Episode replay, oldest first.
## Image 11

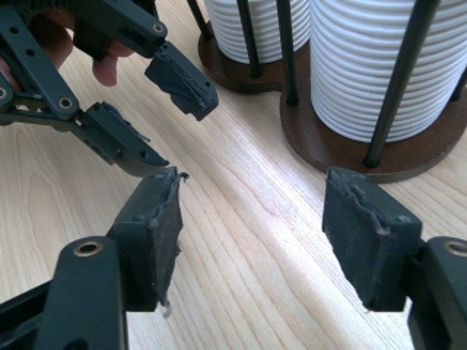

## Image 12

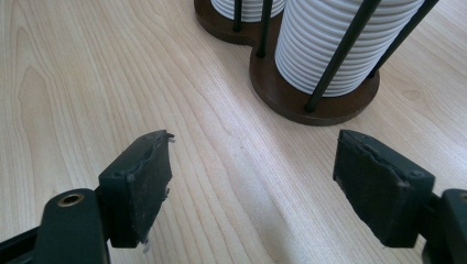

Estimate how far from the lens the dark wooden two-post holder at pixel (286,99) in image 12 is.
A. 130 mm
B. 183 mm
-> B
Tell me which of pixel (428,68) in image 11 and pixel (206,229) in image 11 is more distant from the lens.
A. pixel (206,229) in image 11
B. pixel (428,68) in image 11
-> A
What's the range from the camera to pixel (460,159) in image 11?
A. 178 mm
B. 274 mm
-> A
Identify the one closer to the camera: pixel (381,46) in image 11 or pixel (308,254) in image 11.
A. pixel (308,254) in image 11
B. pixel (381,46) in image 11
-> B
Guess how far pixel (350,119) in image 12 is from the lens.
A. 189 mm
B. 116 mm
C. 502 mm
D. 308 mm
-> A
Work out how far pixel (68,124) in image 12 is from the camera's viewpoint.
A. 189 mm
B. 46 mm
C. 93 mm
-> A
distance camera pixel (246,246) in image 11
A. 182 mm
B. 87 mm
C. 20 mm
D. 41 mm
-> A
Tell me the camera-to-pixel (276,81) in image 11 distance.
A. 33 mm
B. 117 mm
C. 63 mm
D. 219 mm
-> D
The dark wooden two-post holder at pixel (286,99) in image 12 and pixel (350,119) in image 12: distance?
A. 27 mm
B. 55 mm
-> B
